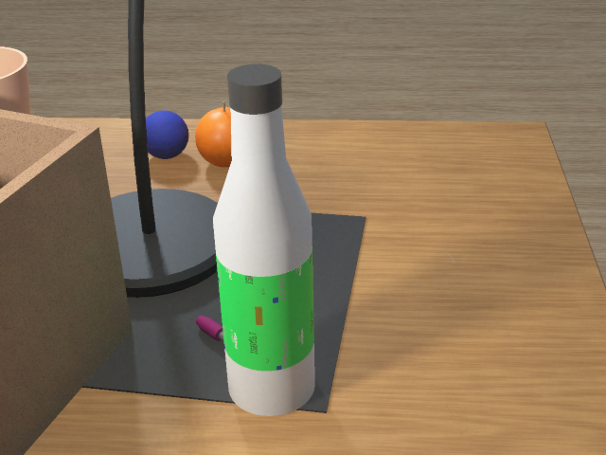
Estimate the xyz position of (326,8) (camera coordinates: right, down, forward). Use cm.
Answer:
(8.7, -81.9, 332.2)

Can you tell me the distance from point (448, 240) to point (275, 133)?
30.7cm

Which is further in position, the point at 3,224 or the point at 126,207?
the point at 126,207

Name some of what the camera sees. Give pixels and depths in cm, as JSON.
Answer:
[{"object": "bottle", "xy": [264, 255], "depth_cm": 52.1}]

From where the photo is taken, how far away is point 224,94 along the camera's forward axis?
2.700 metres

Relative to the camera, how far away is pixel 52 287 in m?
0.563

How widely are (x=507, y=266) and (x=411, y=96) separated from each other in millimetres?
1981

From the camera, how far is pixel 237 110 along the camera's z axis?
1.608ft

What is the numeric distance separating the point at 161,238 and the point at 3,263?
23.5cm

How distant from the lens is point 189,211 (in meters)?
0.775

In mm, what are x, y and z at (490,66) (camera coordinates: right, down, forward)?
(595, -511, 2829)

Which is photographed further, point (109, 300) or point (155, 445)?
point (109, 300)

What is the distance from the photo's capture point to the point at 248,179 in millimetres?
508

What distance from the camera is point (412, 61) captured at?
288.2cm

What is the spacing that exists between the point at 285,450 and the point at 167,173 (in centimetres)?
38.1

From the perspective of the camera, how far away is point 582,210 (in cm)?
210.5

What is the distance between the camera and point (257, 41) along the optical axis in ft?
10.032

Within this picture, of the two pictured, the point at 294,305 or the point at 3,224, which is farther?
the point at 294,305
